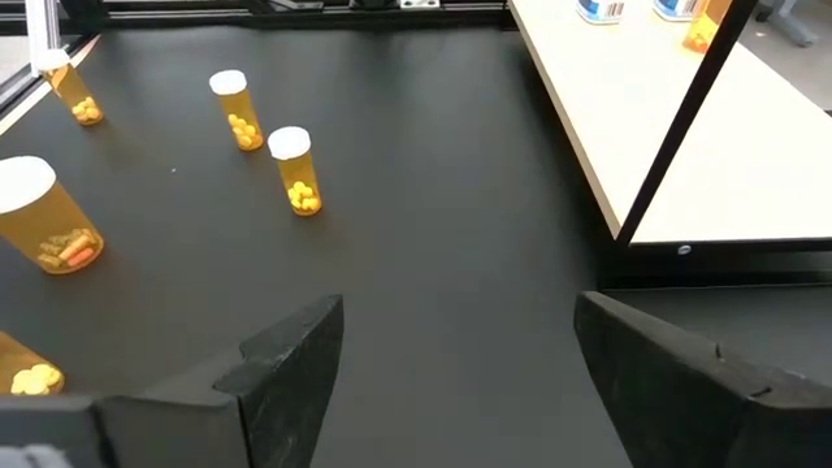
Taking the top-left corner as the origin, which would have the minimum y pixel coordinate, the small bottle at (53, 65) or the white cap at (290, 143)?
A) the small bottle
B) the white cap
A) the small bottle
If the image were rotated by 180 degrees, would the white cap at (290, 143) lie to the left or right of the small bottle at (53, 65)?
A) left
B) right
A) left
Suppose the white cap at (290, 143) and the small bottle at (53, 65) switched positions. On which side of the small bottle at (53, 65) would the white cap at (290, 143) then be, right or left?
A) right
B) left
B) left
